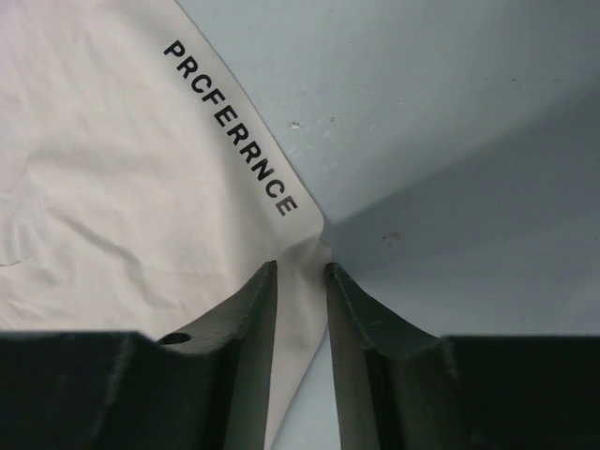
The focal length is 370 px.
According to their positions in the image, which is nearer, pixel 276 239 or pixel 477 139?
pixel 477 139

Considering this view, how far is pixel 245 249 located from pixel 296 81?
0.248ft

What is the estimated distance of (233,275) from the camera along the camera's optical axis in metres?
0.17

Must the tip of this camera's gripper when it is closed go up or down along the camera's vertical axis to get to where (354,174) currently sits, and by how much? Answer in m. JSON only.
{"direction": "up", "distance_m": 0.035}

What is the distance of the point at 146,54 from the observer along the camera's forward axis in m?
0.15

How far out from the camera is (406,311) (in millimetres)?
151

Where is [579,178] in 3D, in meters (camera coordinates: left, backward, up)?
(-0.090, -0.117, 0.014)

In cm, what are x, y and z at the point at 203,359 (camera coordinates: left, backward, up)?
(1.2, -4.4, -1.6)

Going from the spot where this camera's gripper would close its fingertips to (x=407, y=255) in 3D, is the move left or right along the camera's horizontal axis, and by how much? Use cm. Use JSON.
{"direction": "right", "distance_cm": 4.2}

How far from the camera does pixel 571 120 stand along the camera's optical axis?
4.44 inches

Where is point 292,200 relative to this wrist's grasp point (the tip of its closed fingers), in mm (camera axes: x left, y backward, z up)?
(2, -3, 26)

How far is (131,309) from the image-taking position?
8.08 inches

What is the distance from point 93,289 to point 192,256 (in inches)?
3.08

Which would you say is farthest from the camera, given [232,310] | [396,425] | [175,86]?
[175,86]

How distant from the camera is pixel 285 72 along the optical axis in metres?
0.14

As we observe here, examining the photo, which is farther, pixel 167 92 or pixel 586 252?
pixel 167 92

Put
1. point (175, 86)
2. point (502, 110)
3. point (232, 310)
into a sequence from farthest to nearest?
point (175, 86)
point (502, 110)
point (232, 310)

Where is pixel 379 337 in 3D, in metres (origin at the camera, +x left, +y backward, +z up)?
(-0.016, -0.075, -0.023)

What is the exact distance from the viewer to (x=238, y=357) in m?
0.07

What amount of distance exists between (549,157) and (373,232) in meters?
0.06

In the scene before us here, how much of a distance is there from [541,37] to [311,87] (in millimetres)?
74

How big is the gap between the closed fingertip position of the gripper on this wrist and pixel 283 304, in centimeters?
3.0

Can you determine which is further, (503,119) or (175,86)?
(175,86)

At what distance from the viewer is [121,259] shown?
0.20 metres

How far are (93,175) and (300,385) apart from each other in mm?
148

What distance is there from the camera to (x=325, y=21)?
128 mm

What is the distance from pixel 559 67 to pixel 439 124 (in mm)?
37
